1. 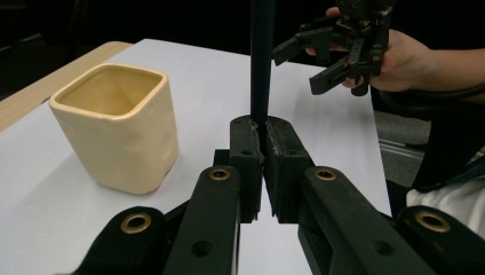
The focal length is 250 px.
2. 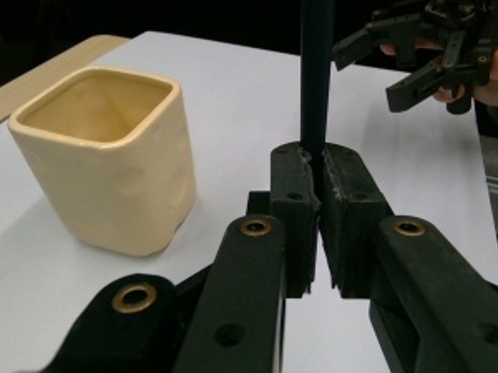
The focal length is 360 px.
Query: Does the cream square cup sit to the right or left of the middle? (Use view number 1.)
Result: Left
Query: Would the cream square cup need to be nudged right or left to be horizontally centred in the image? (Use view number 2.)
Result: Right
